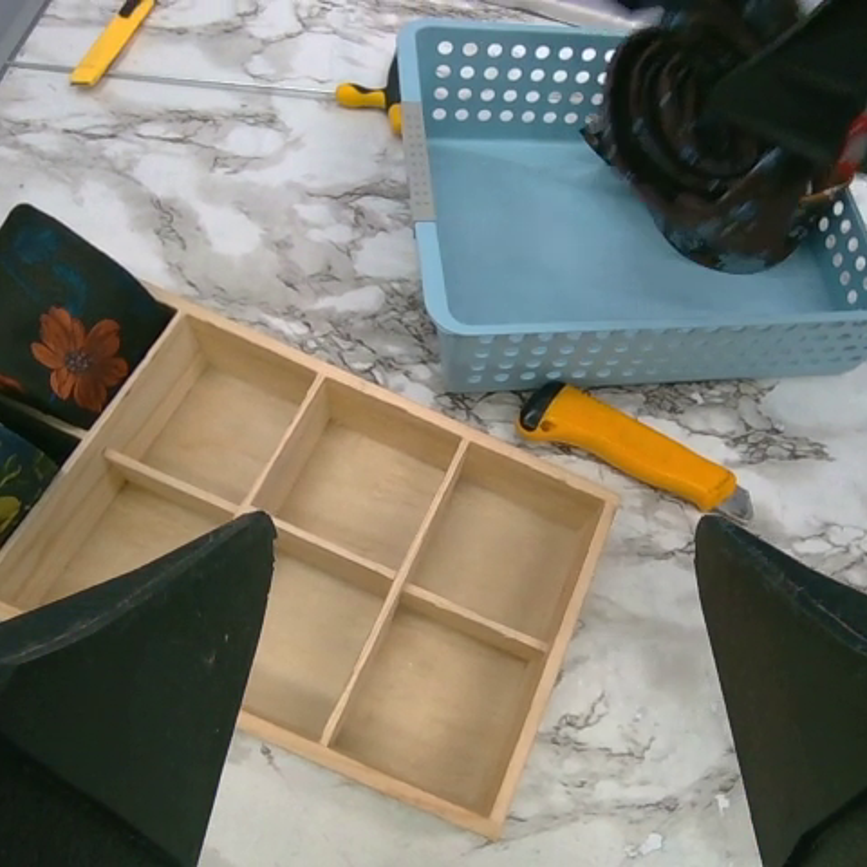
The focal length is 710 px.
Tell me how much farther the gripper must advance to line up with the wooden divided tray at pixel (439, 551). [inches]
I'd say 4.4 in.
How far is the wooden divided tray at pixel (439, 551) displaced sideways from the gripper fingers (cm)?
That's 3.2 cm left.
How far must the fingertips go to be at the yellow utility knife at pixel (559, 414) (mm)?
The fingertips are 243 mm from the yellow utility knife at pixel (559, 414).
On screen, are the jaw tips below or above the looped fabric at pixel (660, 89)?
The jaw tips appear below the looped fabric at pixel (660, 89) in the image.
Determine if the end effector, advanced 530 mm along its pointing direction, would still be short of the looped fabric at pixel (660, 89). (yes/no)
No
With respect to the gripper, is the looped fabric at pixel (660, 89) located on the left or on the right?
Right, as far as I can tell.
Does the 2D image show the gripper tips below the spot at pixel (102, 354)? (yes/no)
Yes.
